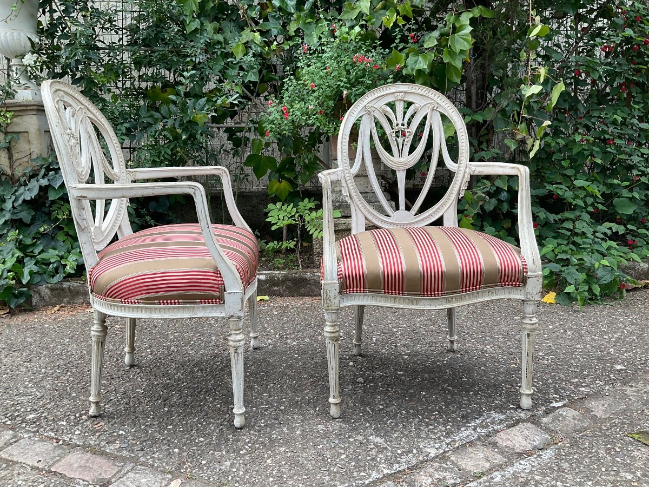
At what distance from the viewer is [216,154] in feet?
12.4

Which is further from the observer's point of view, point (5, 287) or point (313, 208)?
point (313, 208)

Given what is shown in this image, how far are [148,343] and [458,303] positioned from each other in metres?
1.57

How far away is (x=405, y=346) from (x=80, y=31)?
281 centimetres

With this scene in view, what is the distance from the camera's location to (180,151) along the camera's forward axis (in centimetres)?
337

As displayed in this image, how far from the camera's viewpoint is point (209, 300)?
166cm

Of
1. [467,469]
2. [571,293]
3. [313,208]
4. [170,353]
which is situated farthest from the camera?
[313,208]

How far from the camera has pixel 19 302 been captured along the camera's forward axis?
3.00 metres

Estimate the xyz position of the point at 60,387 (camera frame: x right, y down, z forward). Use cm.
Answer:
(-109, 59, 213)

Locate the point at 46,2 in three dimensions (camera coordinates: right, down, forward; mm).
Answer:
(-1822, -1574, 3389)

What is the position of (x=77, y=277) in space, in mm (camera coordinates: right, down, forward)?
(-1522, 211, 3184)

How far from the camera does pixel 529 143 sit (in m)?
3.03

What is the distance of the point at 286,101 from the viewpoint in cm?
319

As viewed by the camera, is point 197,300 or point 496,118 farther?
point 496,118

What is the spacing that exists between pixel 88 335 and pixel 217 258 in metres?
1.42

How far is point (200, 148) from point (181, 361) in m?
1.74

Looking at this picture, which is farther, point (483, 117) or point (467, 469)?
point (483, 117)

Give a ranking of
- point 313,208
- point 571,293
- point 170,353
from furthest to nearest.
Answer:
point 313,208, point 571,293, point 170,353

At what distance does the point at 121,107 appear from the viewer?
341 centimetres

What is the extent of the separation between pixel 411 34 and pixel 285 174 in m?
1.18

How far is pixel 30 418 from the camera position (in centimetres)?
189

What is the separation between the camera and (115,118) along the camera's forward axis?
3387mm

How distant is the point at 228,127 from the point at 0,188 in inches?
59.1
